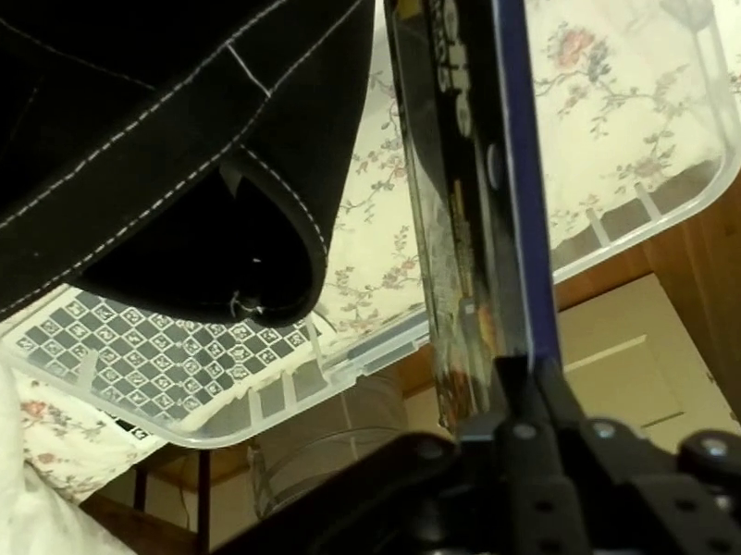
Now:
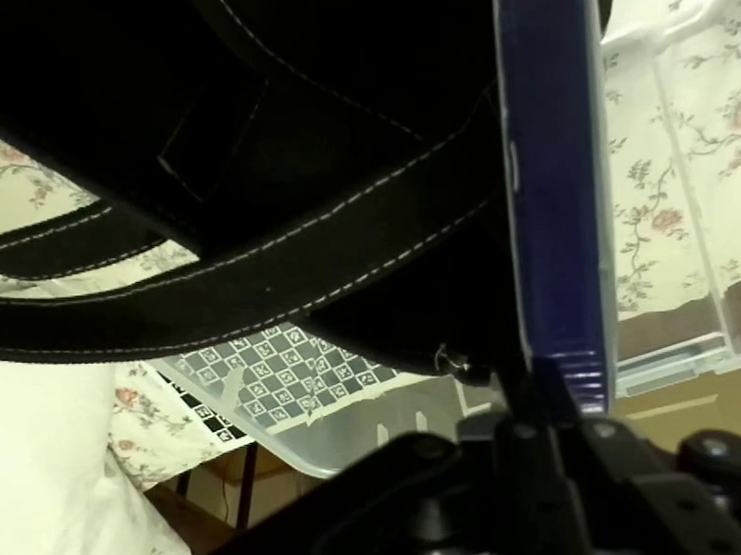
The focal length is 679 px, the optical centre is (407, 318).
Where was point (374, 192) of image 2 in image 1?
[111, 148]
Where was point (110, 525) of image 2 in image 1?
[40, 539]
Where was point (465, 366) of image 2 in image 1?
[259, 309]
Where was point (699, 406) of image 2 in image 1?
[629, 349]
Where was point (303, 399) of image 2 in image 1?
[170, 375]
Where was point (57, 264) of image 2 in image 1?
out of view
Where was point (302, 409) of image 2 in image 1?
[171, 384]
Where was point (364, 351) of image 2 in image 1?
[164, 306]
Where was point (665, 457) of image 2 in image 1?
on the gripper
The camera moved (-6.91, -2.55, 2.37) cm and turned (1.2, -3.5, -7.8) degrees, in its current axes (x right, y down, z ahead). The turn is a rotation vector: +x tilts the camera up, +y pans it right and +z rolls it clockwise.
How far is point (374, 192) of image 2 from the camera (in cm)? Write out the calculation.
Match in image 1: (111, 148)
Lens distortion: small
With the camera's turn undone = (111, 148) rotated by (-1.2, 3.5, 7.8) degrees = (184, 132)
Shift in x = 184 - 374 = -190 px
Pixels from centre = 184 - 407 = -223 px
Depth = (focal length * move right - pixels from centre * move ahead) / shift = (679 * (-6.91) - (-223) * 2.37) / (-190) = (-4691.89 - (-528.51)) / (-190) = -4163.38 / (-190) = 21.9 cm
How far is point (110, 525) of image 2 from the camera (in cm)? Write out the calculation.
Match in image 1: (40, 539)
Lens distortion: small
With the camera's turn undone = (40, 539) rotated by (-1.2, 3.5, 7.8) degrees = (63, 500)
Shift in x = 63 - 110 = -47 px
Pixels from centre = 63 - 407 = -344 px
Depth = (focal length * move right - pixels from centre * move ahead) / shift = (679 * (-6.91) - (-344) * 2.37) / (-47) = (-4691.89 - (-815.28)) / (-47) = -3876.61 / (-47) = 82.5 cm
